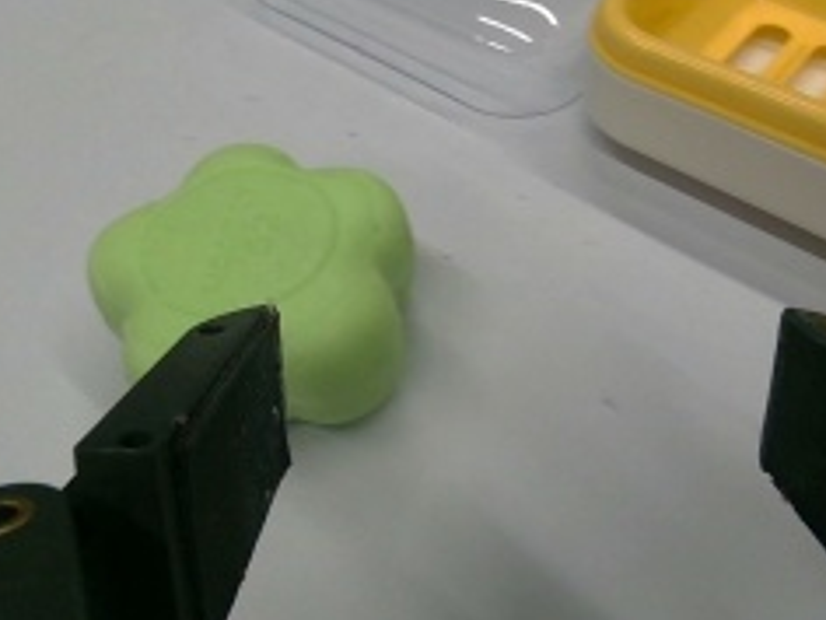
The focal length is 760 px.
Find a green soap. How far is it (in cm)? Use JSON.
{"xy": [285, 232], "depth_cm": 14.4}
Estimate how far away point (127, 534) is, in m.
0.066
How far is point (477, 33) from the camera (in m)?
0.237
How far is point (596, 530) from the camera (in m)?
0.143
